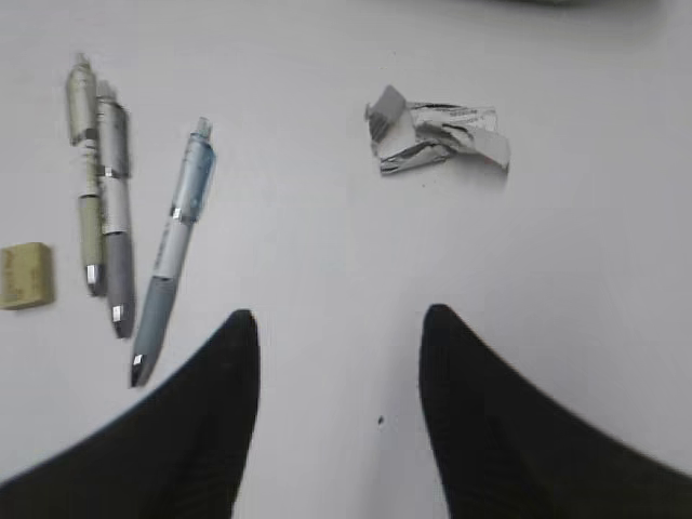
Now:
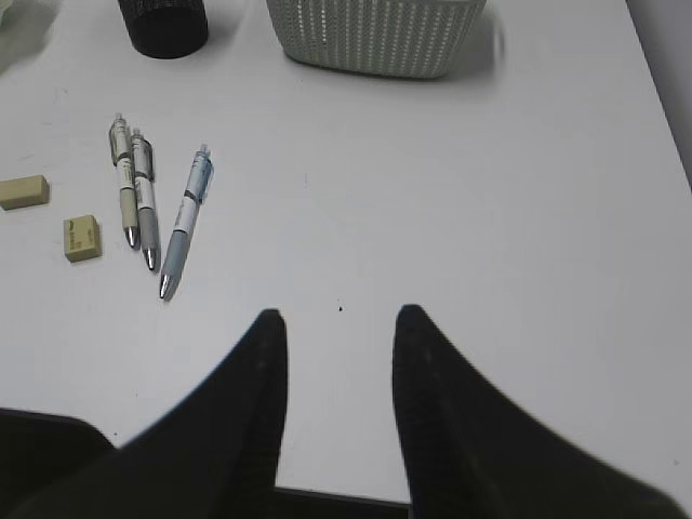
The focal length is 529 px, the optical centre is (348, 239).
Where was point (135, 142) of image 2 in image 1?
[102, 109]
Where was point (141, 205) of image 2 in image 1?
[107, 229]
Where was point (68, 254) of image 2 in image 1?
[5, 308]
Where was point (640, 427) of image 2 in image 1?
out of view
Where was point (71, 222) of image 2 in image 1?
[10, 252]
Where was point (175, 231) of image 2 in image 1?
[155, 279]
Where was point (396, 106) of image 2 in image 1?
[499, 58]
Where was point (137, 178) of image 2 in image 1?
[104, 179]
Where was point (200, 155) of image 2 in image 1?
[195, 139]
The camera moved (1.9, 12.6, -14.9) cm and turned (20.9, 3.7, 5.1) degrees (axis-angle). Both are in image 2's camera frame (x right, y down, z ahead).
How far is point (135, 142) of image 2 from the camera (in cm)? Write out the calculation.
Same point in image 1: (102, 109)
Lens distortion: small
Corrected for the turn = (102, 109) rotated by (-20.9, -3.7, -5.1) degrees = (61, 328)
Parallax in y = 328 − 142 = 186 px
Pixels from centre = 328 − 239 = 89 px
Depth = (focal length × move down − pixels from centre × move ahead) ÷ parallax = (529 × 12.6 − 89 × (-14.9)) ÷ 186 = (6665.4 − (-1326.1)) ÷ 186 = 7991.5 ÷ 186 = 43.0 cm
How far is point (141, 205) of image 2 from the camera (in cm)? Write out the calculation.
Same point in image 1: (107, 229)
Lens distortion: small
Corrected for the turn = (107, 229) rotated by (-20.9, -3.7, -5.1) degrees = (54, 459)
Parallax in y = 459 − 205 = 254 px
Pixels from centre = 459 − 239 = 220 px
Depth = (focal length × move down − pixels from centre × move ahead) ÷ parallax = (529 × 12.6 − 220 × (-14.9)) ÷ 254 = (6665.4 − (-3278)) ÷ 254 = 9943.4 ÷ 254 = 39.1 cm
